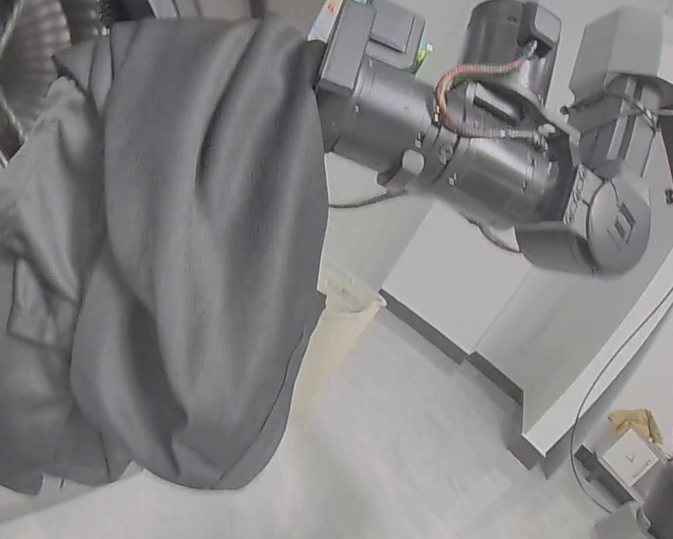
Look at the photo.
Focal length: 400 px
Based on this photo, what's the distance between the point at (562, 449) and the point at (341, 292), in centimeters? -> 136.0 cm
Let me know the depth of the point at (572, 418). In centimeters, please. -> 158.8 cm
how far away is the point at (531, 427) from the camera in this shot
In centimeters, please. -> 165.0 cm
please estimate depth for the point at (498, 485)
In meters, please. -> 1.304 m
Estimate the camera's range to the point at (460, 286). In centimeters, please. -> 240.4 cm
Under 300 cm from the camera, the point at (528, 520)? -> Yep
